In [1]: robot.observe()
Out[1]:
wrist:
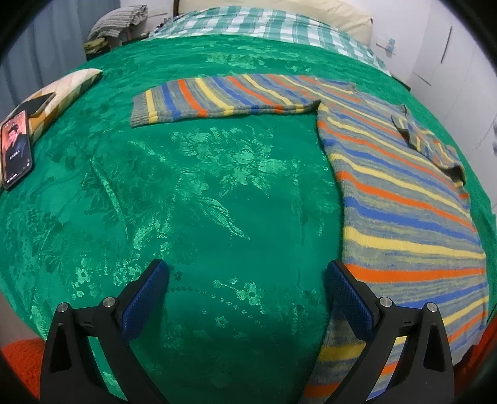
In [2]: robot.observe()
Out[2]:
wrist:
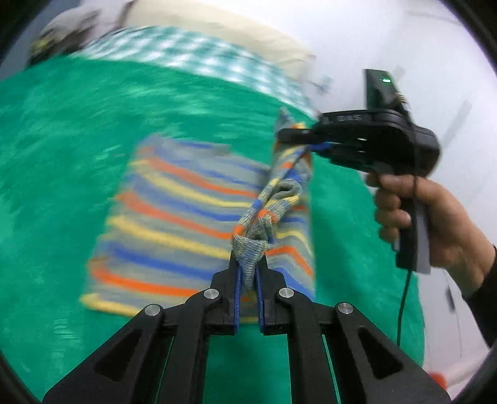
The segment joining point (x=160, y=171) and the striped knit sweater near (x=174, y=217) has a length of 77 mm.
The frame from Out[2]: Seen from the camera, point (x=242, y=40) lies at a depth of 1108 mm.
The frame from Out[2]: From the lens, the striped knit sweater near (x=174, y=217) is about 203 mm away.
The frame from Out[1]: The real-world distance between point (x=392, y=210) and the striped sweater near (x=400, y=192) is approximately 34 mm.
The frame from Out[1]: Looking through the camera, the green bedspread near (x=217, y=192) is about 129 mm away.
